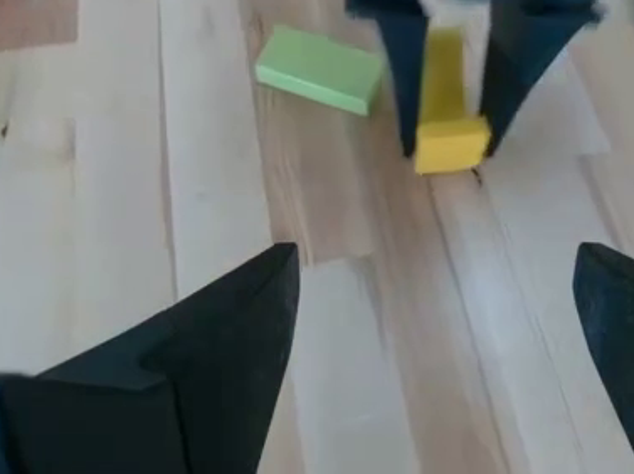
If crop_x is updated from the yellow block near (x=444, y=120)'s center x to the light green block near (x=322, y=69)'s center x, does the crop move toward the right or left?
left
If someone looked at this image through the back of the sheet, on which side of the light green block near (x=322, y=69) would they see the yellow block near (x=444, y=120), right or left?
left
